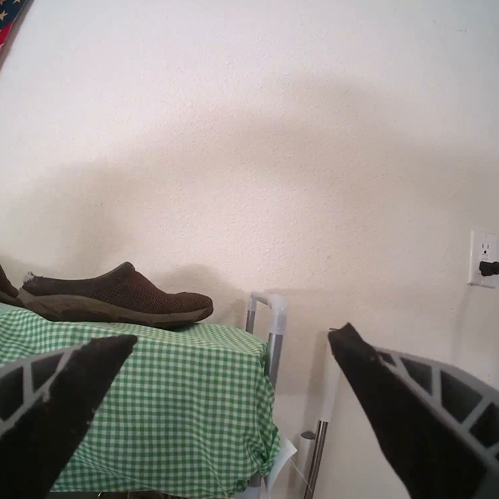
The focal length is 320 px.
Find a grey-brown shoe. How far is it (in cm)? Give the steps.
Location: (121, 294)
Edges: (22, 286), (211, 299)
Size in the image = sqrt((211 - 22)**2 + (299 - 286)**2) = 189 px
Physical size ~ 24.9 cm
Depth = focal length * physical size / size in the image = 320 * 24.9 / 189 = 42.2 cm
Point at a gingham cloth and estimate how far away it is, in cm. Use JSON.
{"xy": [183, 424], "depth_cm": 24.8}
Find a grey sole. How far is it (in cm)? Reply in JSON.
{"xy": [56, 306], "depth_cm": 36.6}
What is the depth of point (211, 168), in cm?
62.4
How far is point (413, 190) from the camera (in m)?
0.621
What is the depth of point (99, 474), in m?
0.237
